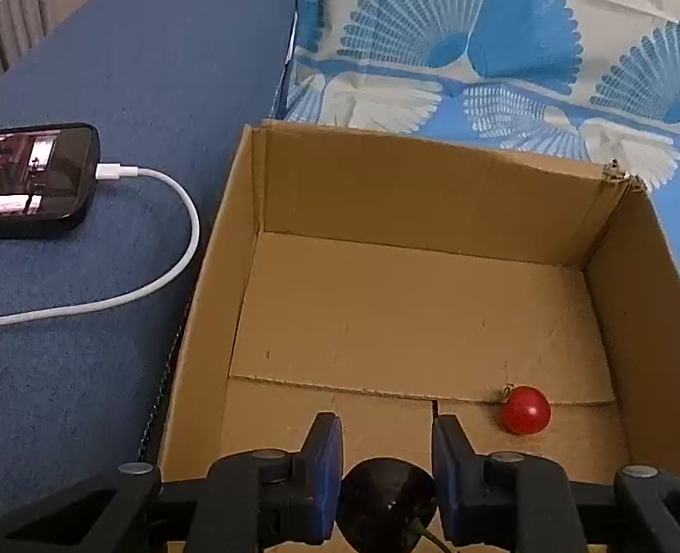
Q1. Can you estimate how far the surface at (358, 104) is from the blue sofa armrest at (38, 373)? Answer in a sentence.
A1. A straight line from the blue sofa armrest at (38, 373) to the surface at (358, 104) would be 493 mm long.

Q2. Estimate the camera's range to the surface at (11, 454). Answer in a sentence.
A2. The surface at (11, 454) sits 228 mm from the camera.

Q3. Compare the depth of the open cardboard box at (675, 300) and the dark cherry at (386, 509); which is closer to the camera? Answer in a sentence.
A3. Checking the open cardboard box at (675, 300) against the dark cherry at (386, 509), the one with less depth is the dark cherry.

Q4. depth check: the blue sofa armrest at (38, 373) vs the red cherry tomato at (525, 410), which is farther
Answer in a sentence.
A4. For the blue sofa armrest at (38, 373) versus the red cherry tomato at (525, 410), the deeper object is the red cherry tomato.

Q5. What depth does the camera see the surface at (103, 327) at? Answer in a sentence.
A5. From the lens, the surface at (103, 327) is about 289 mm away.

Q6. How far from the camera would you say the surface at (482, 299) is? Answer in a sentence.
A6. The photo places the surface at (482, 299) at a depth of 447 mm.

